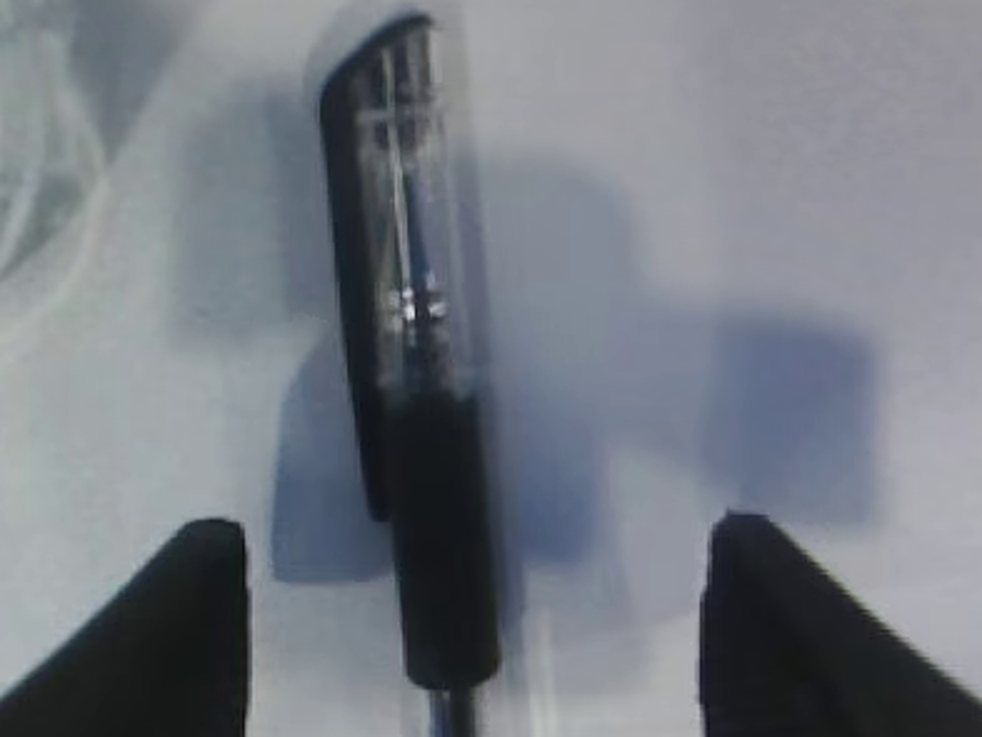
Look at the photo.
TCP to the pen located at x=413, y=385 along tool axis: 0.9 cm
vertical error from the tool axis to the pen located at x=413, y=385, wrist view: Up: 1.9 cm
